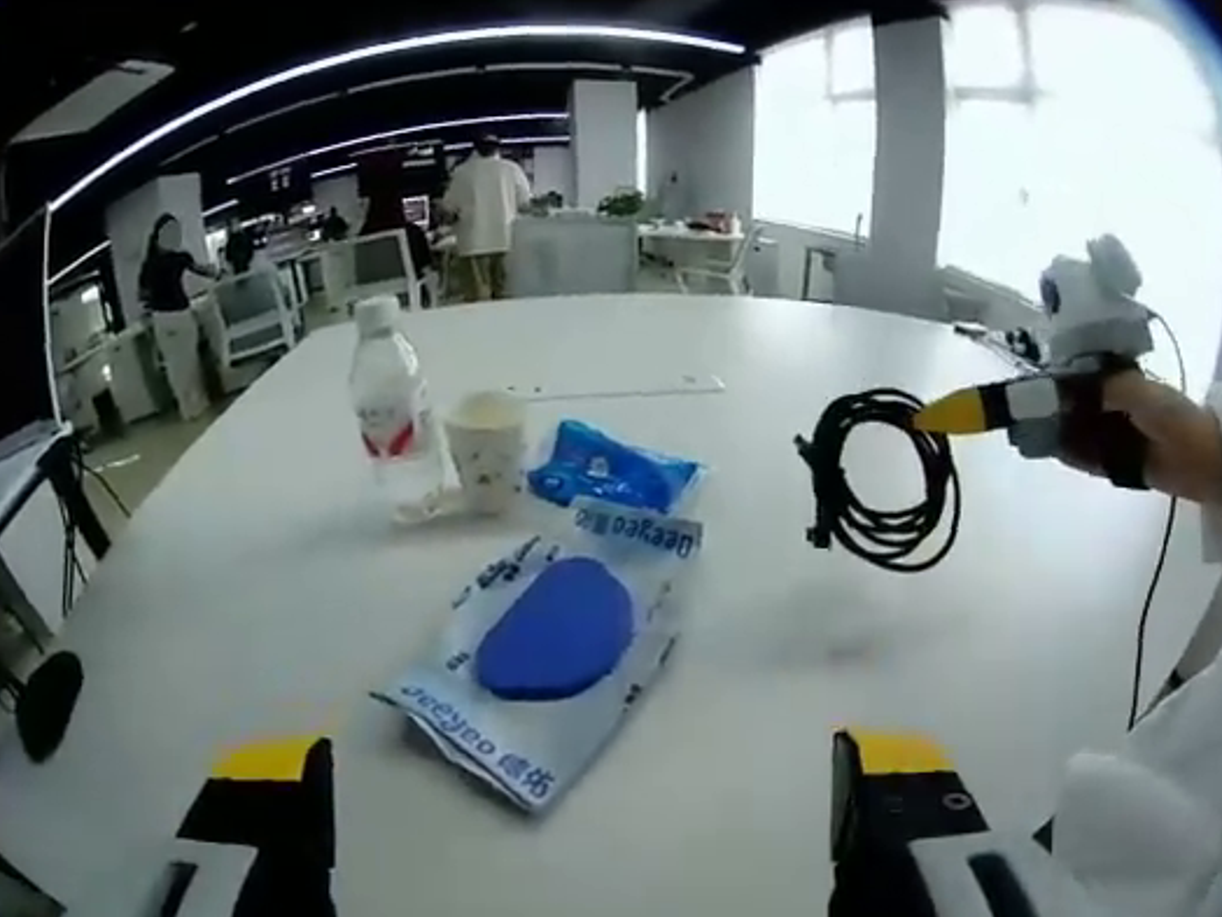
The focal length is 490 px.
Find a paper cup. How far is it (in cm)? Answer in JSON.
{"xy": [488, 442], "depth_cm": 34.1}
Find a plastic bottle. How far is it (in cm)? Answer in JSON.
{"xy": [388, 404], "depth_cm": 31.7}
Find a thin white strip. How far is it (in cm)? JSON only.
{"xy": [619, 393], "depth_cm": 58.0}
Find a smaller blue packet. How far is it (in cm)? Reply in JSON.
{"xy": [614, 467], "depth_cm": 41.0}
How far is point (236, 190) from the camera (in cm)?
221.7
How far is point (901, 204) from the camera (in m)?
2.018
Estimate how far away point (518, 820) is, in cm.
20.1
